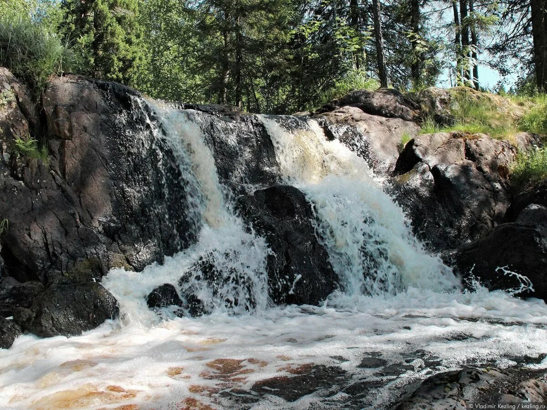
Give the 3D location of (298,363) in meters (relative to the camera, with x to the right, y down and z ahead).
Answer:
(0.20, 1.30, 3.85)

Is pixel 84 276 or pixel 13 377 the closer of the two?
pixel 13 377

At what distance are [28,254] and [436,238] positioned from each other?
6.35m

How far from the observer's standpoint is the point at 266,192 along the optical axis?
724 cm

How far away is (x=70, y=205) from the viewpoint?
6.28 m

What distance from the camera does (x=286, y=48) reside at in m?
14.9

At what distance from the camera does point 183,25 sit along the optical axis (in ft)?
70.5

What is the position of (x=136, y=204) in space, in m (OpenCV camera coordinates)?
(-2.00, 0.00, 6.82)

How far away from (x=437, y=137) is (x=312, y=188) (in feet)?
11.1

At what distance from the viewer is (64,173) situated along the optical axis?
6457 mm

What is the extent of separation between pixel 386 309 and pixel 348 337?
1437mm

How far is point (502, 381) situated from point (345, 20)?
1517 centimetres

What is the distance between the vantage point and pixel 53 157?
6.50 m

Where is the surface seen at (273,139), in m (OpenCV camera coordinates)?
(0.00, -1.25, 8.94)

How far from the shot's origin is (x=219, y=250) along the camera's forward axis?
6.52 metres

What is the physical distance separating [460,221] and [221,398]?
259 inches

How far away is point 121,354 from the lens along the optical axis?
4.20 meters

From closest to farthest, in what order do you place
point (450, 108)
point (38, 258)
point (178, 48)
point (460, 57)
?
point (38, 258)
point (450, 108)
point (460, 57)
point (178, 48)

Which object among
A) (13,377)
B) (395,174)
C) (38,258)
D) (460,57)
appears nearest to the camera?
(13,377)

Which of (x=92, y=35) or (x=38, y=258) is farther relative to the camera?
(x=92, y=35)

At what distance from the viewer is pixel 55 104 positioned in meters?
6.74

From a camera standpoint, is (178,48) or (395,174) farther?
(178,48)

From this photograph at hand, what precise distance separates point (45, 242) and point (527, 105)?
11298 millimetres
